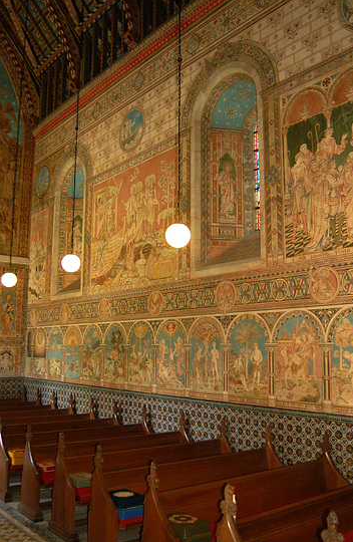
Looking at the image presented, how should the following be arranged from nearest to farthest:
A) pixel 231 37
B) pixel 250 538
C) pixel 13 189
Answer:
pixel 250 538 < pixel 231 37 < pixel 13 189

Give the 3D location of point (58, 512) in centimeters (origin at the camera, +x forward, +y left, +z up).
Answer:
(639, 154, -316)

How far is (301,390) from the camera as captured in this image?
7109 millimetres

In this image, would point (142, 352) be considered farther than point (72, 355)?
No

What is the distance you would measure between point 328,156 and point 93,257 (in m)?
6.80

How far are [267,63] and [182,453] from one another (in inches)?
256

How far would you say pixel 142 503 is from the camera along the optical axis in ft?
17.8

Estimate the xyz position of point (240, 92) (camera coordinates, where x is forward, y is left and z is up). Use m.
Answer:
(9.56, -1.23, 3.44)

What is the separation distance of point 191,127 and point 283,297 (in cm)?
420

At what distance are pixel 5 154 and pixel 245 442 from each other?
39.4 feet

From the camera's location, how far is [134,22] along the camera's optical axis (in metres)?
11.5

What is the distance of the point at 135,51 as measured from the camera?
11.5 meters

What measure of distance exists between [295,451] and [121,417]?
185 inches

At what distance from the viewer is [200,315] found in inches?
352

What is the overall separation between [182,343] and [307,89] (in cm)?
489

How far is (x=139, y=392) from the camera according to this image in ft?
33.6

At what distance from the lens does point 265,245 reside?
26.2 ft

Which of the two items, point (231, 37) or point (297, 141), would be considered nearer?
point (297, 141)

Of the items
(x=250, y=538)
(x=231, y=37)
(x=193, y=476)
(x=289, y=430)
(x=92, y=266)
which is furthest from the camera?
(x=92, y=266)

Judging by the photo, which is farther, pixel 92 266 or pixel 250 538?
pixel 92 266

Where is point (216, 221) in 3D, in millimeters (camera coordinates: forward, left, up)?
(9588, -771, 965)

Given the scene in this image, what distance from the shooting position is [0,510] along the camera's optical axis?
289 inches

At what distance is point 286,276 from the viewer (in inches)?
297
